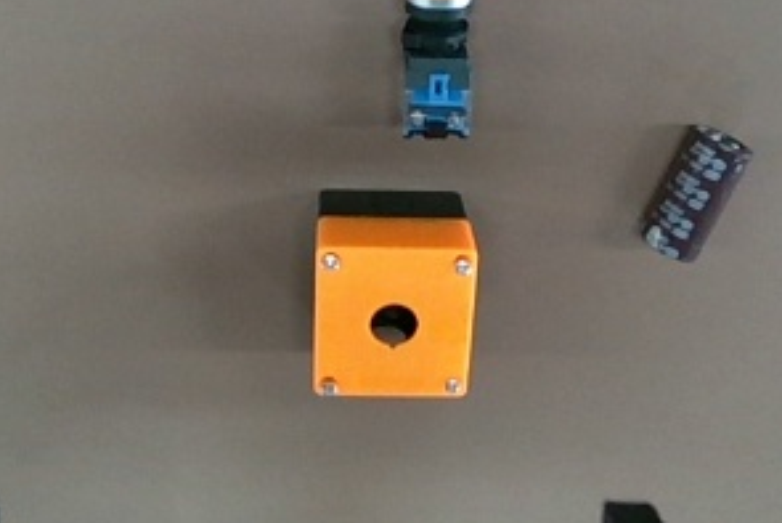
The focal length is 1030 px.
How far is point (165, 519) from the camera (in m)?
0.582
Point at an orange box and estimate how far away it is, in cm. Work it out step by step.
Pixel: (398, 253)
Endpoints: (393, 397), (399, 193)
Apparent size = √((399 - 393)² + (397 - 193)²) = 204 px
Physical size ≈ 9.7 cm
Distance = focal length × physical size / apparent size = 1030 × 9.7 / 204 = 49.0 cm
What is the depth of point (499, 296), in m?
0.532
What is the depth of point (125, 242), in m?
0.512
